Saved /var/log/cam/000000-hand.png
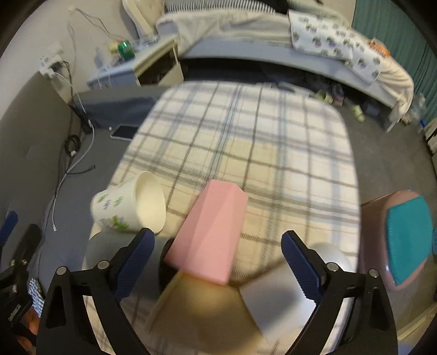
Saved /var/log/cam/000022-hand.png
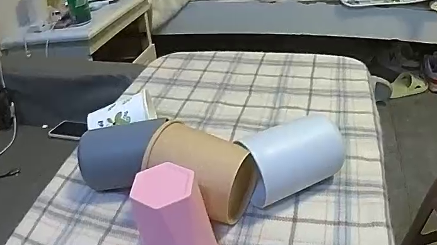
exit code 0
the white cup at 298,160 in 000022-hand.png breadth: 6.8 centimeters
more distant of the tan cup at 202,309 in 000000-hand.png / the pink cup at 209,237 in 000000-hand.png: The pink cup
